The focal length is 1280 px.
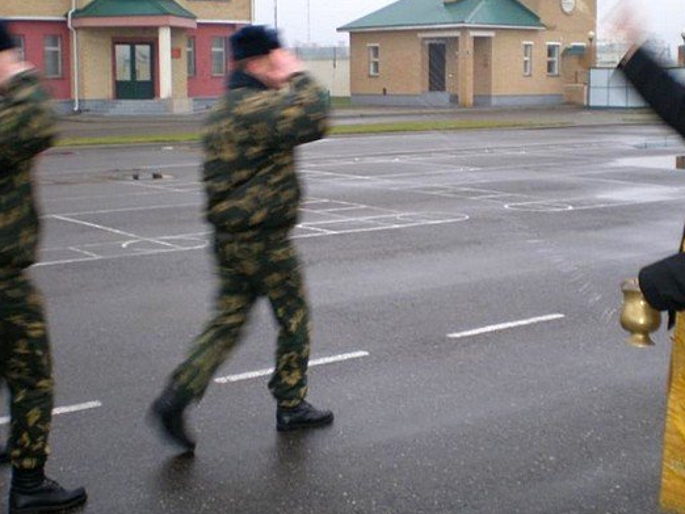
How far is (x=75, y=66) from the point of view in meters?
49.6

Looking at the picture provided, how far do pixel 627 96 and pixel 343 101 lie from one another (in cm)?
6439

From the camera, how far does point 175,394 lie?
5.89 m

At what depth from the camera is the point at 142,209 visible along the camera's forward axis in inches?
660

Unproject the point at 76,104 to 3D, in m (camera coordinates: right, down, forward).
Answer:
(-10.22, -5.89, 49.67)

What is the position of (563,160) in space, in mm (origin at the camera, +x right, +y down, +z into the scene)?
(4515, -1970, 25978)

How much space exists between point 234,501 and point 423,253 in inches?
286

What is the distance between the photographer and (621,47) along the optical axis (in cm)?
433

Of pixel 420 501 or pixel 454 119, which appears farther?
pixel 454 119

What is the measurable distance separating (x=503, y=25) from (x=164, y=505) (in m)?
55.8

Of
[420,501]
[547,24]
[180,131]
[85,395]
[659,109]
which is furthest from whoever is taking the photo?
[547,24]

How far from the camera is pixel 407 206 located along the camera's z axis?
1693 cm

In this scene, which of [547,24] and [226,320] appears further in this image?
[547,24]

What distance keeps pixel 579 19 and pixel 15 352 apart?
2.50 metres

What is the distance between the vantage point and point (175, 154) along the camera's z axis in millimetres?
28226

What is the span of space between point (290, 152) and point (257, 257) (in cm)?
51

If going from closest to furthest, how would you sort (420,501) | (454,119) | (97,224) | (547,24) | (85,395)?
(420,501) → (85,395) → (97,224) → (454,119) → (547,24)

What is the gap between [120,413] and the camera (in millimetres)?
6787

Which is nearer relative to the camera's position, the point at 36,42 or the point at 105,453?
the point at 105,453

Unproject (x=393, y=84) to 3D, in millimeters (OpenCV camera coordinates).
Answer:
(2535, -8660, 64114)

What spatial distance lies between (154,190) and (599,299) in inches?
413

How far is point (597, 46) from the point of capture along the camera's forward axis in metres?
4.44

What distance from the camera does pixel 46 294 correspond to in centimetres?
1040
